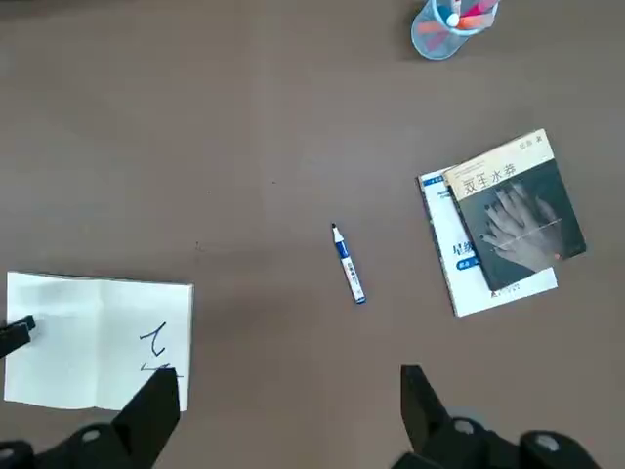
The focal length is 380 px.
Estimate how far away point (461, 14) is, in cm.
50.2
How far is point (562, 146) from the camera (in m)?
0.612
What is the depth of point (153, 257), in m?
0.605
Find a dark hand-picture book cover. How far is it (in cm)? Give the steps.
Position in the image: (509, 191)
Opposite edges: (492, 150), (541, 269)
Size in pixels = sqrt((541 - 492)**2 + (269 - 150)**2) = 129 px
Actual size ~ 20.7 cm
Distance = focal length * actual size / size in pixels = 380 * 20.7 / 129 = 61.0 cm
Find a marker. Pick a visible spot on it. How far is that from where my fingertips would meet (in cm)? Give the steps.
Where the fingertips would meet: at (292, 368), depth ~ 15.6 cm
Marker: at (339, 241), depth ~ 60.5 cm
Forward = object depth - fingertip depth = 60.5 - 15.6 = 44.9 cm
Right of the fingertips ~ 4.9 cm
Down from the fingertips ~ -4.6 cm
Total distance = sqrt(forward**2 + right**2 + down**2) = sqrt(44.9**2 + 4.9**2 + (-4.6)**2) = 45.4 cm
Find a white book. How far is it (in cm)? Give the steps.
Position in the image: (104, 332)
Opposite edges: (94, 405), (100, 279)
Size in pixels = sqrt((100 - 94)**2 + (405 - 279)**2) = 126 px
Actual size ~ 20.6 cm
Distance = focal length * actual size / size in pixels = 380 * 20.6 / 126 = 62.1 cm
